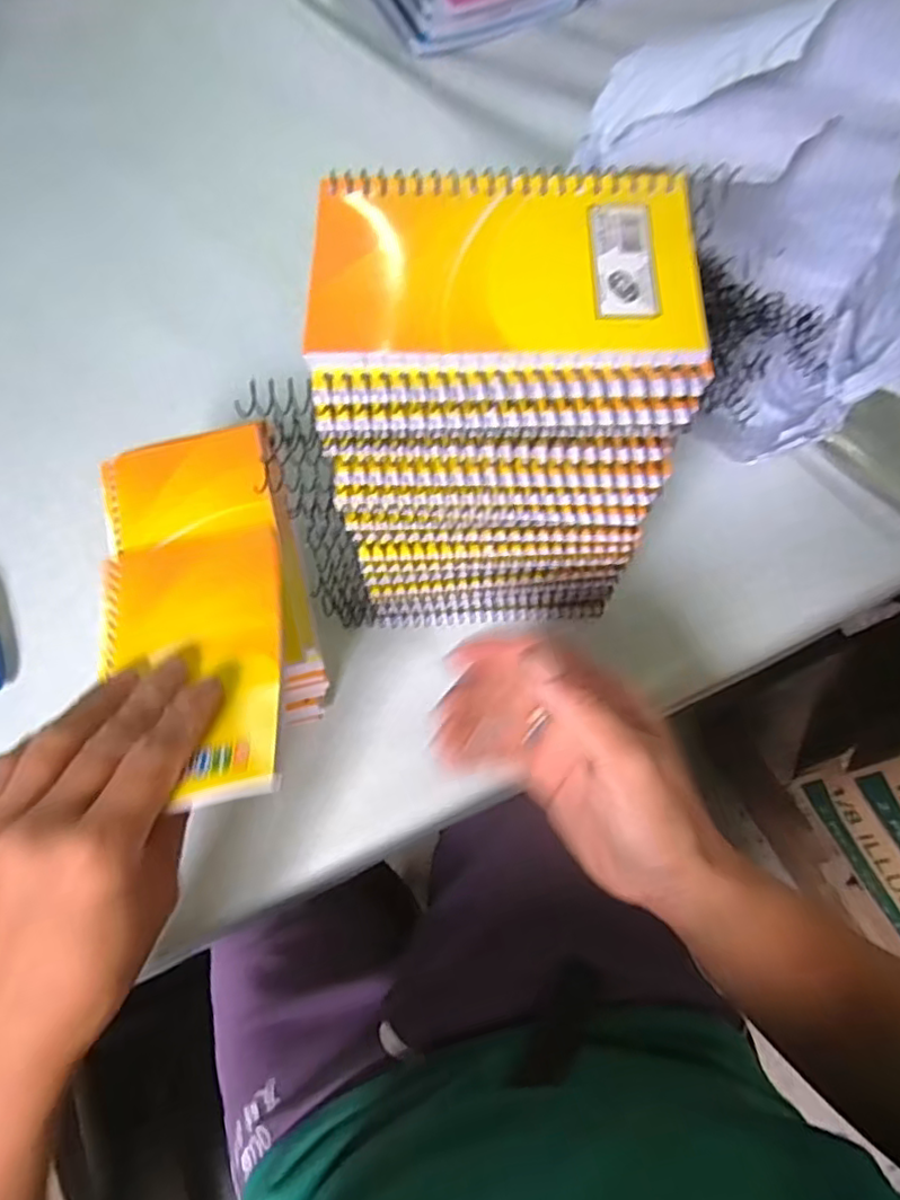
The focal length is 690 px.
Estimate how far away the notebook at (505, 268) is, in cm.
23.7
